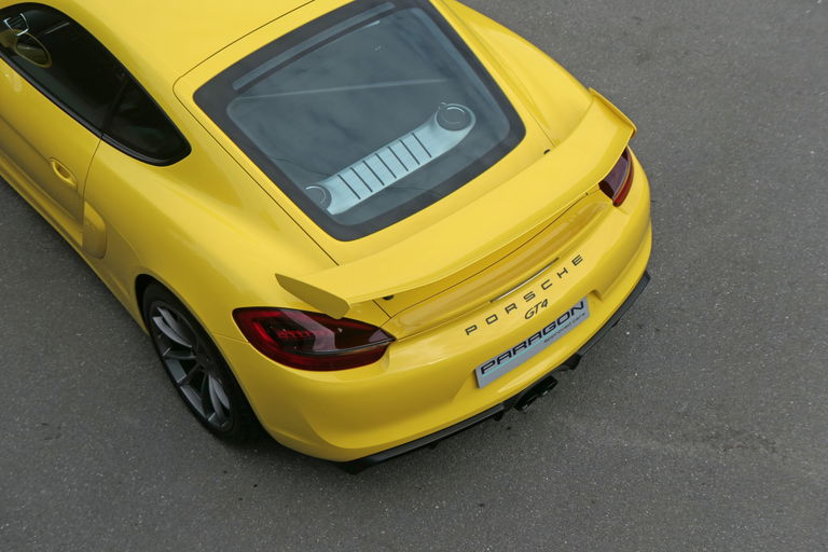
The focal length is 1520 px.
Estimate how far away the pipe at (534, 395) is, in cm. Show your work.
Edge pixels: (515, 408), (556, 378)
Real span ≈ 18.4 cm
Apparent span = sqrt((556 - 515)^2 + (408 - 378)^2) = 51 px
Depth = focal length * real span / apparent span = 1520 * 18.4 / 51 = 548.4 cm
